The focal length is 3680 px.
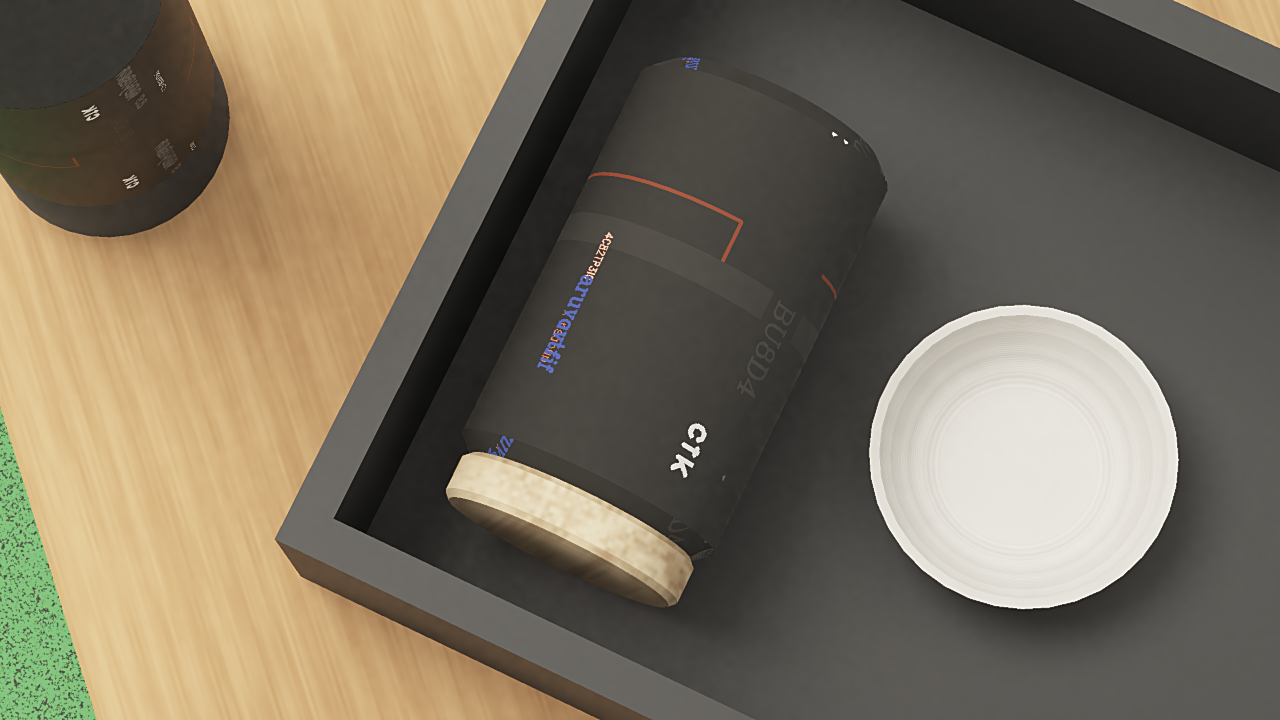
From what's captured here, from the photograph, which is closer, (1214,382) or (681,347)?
(681,347)

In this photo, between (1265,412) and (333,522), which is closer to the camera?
(333,522)

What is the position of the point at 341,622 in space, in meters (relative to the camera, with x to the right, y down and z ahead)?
(-0.092, 0.081, 1.136)

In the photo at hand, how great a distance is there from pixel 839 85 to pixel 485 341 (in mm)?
139

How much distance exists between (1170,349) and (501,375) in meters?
0.216

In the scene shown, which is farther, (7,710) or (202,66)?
(7,710)

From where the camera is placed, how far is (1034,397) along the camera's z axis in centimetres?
114.0

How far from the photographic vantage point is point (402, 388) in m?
1.080

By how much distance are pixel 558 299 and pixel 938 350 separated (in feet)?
0.414

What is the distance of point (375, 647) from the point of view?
113.4 cm

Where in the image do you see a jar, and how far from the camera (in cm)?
[667,328], 106.5 cm

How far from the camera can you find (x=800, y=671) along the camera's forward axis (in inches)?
44.40

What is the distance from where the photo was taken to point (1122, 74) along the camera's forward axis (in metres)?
1.139

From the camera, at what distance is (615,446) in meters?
1.058

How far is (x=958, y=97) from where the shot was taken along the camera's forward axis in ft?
3.820

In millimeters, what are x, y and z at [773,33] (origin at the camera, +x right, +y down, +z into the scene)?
(42, -104, 1169)

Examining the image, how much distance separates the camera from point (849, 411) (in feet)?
3.754

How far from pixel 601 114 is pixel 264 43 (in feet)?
0.362
